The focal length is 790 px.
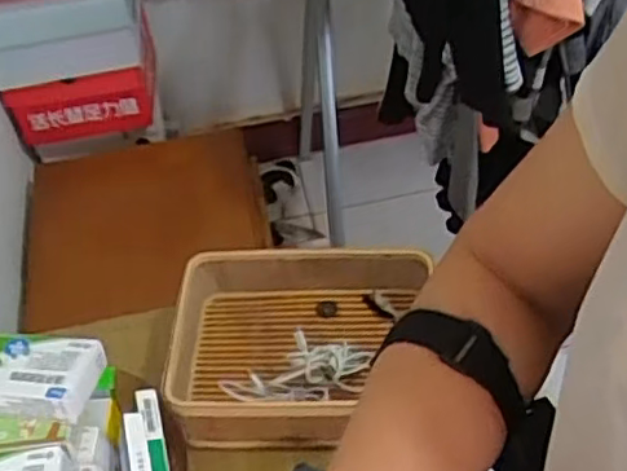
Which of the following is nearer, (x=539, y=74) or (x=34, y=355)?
(x=34, y=355)

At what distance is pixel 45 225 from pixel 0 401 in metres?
0.708

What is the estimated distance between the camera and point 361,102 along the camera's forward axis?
6.199 ft

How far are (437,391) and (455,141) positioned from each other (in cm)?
76.3

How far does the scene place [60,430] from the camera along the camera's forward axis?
26.46 inches

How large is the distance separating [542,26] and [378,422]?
23.34 inches

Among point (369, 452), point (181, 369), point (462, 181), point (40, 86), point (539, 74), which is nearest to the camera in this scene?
point (369, 452)

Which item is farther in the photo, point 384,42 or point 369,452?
point 384,42

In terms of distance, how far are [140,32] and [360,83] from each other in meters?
0.682

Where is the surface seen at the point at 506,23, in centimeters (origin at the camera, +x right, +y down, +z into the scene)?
(20.0, -21.9, 81.9)

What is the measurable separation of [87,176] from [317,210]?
0.625 meters

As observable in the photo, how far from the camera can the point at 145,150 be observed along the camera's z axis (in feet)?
4.464

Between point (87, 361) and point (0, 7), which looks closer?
point (87, 361)

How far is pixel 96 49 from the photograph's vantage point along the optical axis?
126.4 cm

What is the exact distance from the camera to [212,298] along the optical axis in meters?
0.946

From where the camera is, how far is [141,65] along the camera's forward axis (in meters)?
1.344

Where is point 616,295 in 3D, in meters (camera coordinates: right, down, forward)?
(0.114, 0.023, 0.294)

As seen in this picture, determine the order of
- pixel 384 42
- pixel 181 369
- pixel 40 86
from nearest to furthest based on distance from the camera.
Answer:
pixel 181 369 < pixel 40 86 < pixel 384 42

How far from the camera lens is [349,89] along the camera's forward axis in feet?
6.102

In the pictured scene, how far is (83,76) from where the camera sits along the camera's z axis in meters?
1.281

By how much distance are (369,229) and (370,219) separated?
0.029 meters

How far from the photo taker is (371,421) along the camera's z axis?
36.4 centimetres

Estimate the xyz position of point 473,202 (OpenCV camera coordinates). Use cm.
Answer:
(21.9, -4.5, 107.3)
